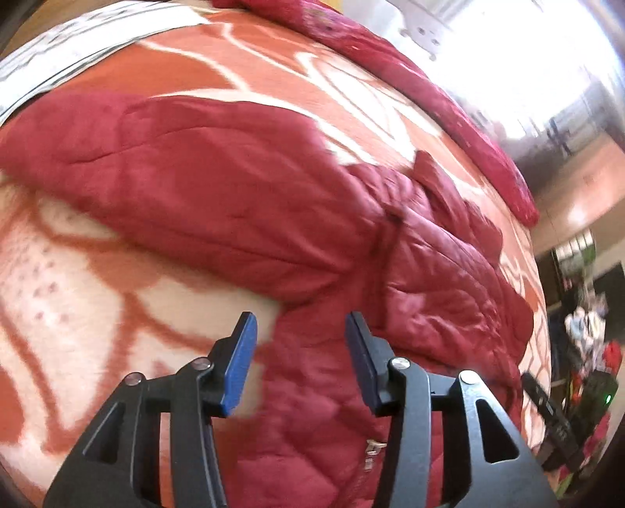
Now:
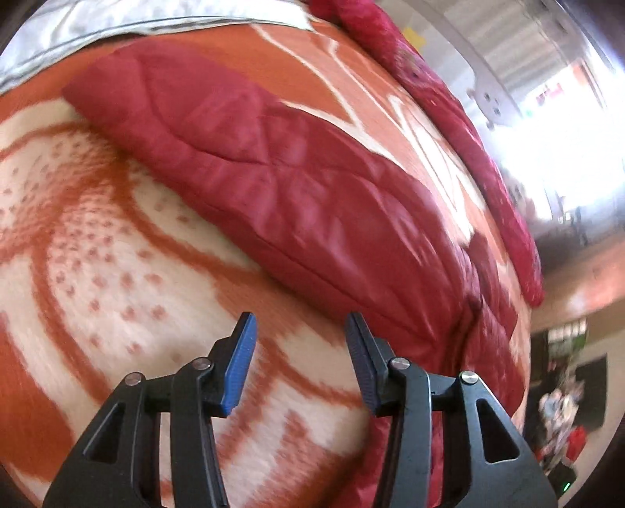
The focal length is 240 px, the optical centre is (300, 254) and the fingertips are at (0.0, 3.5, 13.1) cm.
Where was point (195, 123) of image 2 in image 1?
[65, 146]
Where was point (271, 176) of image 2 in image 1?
[118, 159]
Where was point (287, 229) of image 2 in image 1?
[125, 195]
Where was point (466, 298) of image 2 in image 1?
[384, 213]
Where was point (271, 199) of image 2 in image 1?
[114, 177]
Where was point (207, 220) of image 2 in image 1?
[83, 212]
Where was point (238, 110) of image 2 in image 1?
[94, 121]
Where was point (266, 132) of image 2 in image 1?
[119, 127]
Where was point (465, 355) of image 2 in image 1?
[389, 278]
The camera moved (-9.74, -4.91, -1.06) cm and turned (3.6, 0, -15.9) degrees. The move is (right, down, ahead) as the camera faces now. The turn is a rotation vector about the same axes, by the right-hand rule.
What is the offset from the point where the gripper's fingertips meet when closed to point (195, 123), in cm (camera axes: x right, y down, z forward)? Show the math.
Same point in image 1: (65, 146)
Lens distortion: too large to triangulate
Depth by eye ≈ 13.0 cm
Right of the camera ≈ -6.9 cm
Down from the camera ≈ -8.6 cm
From the fingertips = (right, down, depth) - fingertips = (-6.9, -8.6, 13.0) - (0.0, 3.5, 13.1) = (-6.9, -12.1, -0.1) cm
Is that point where the fingertips would close? no
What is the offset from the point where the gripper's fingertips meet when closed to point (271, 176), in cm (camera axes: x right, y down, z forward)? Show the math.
Same point in image 1: (118, 159)
Lens distortion: too large to triangulate
Depth by eye ≈ 14.8 cm
Right of the camera ≈ -1.9 cm
Down from the camera ≈ -5.1 cm
From the fingertips = (right, down, depth) - fingertips = (-1.9, -5.1, 14.8) - (0.0, 3.5, 13.1) = (-1.9, -8.6, 1.7) cm
Is that point where the fingertips would close? no
